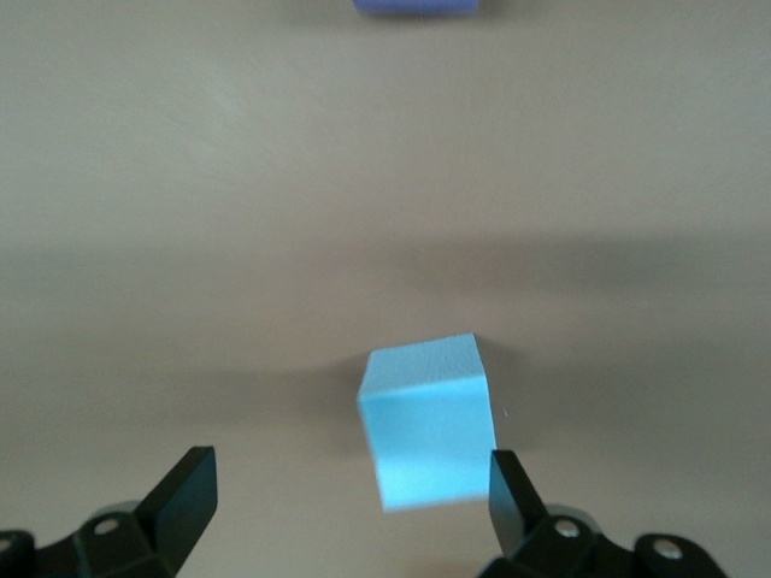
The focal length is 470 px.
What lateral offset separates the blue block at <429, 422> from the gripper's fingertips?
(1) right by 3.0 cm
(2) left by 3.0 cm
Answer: (1)
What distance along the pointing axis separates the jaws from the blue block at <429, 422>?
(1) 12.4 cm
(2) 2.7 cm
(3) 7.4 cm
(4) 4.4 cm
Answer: (4)
